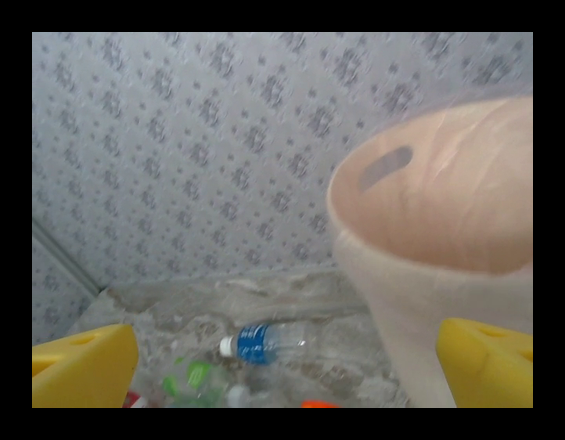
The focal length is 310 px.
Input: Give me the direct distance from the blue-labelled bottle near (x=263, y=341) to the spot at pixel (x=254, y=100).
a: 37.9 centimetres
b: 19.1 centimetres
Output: a
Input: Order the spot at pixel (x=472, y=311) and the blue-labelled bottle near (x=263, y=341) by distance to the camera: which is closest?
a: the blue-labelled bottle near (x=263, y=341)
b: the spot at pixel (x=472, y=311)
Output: b
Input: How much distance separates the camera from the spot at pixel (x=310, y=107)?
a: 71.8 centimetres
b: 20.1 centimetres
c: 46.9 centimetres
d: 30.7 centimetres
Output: c
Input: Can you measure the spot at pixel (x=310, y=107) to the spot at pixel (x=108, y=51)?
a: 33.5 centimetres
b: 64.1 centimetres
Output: a
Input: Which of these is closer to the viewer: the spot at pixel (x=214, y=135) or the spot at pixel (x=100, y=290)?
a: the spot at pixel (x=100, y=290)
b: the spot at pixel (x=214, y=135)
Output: b
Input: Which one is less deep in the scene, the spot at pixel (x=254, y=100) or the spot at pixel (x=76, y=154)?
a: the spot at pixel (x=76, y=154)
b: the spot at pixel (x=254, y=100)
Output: b
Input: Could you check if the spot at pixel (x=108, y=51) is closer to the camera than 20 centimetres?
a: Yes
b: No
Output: b
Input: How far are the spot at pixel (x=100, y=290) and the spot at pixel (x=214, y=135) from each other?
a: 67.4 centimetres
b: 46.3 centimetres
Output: a
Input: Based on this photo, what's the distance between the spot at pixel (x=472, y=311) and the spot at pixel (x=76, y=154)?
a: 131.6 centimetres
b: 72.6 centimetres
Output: b
